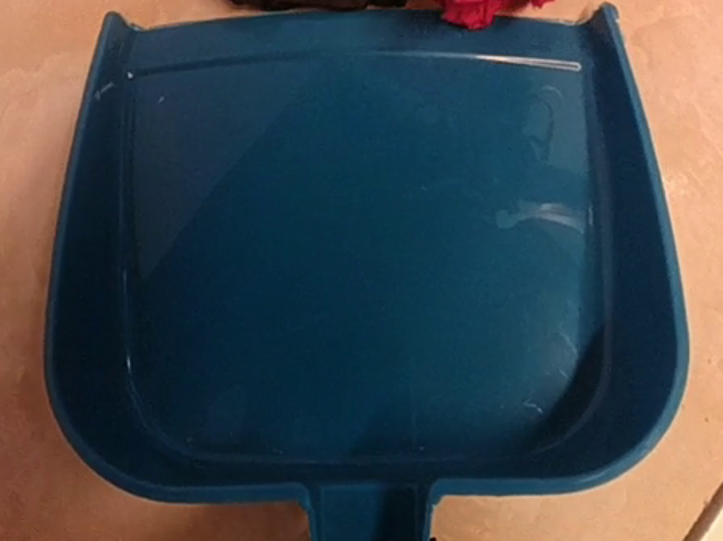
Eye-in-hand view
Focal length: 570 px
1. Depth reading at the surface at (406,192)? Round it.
12 centimeters
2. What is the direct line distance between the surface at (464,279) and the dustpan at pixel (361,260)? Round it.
2 centimeters
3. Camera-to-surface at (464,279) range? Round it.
12 centimeters
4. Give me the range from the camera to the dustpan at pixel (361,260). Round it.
12 centimeters
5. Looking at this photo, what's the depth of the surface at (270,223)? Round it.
12 centimeters
